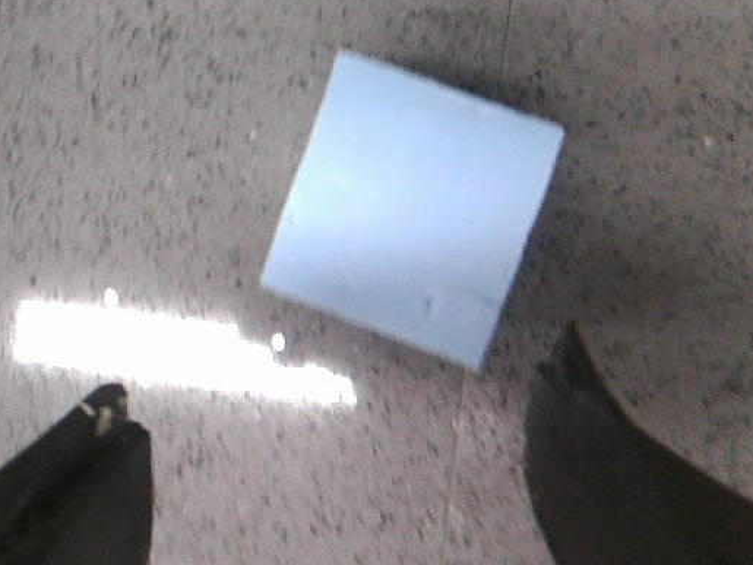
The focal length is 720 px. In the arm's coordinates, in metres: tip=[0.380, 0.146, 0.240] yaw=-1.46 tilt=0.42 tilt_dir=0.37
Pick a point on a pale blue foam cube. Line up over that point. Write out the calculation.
Pale blue foam cube: pixel (417, 192)
Where the gripper would land: (374, 344)
Error right in the image: about 0.015 m
Error up in the image: about 0.044 m
Image right, in the arm's axes = (cos(yaw), sin(yaw)) = (cos(-1.46), sin(-1.46)) = (0.111, -0.994)
Image up, in the arm's axes = (-sin(yaw), cos(yaw)) = (0.994, 0.111)
Move = error right * image right + error up * image up = 0.015 * (0.111, -0.994) + 0.044 * (0.994, 0.111) = (0.045, -0.010) m
Goal = tip + move = (0.380, 0.146) + (0.045, -0.010) = (0.425, 0.136) m
Distance to move = sqrt(0.045^2 + (-0.010)^2) = 0.046 m
Lined up already (within 0.02 m)? 0.046 >= 0.02, so no
